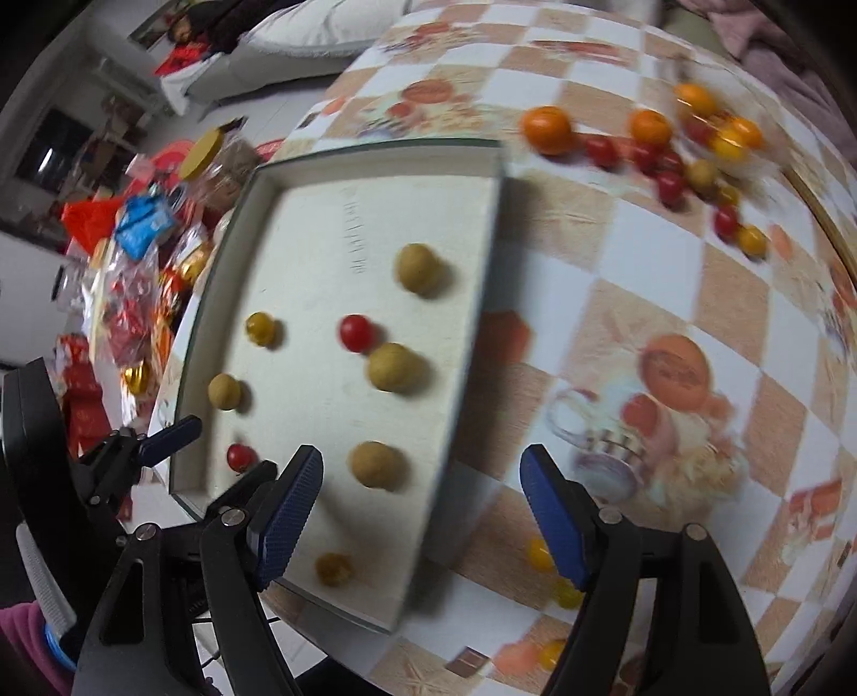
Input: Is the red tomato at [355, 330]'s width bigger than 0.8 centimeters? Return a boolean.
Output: true
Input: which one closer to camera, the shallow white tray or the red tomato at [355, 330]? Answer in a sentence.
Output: I'd say the red tomato.
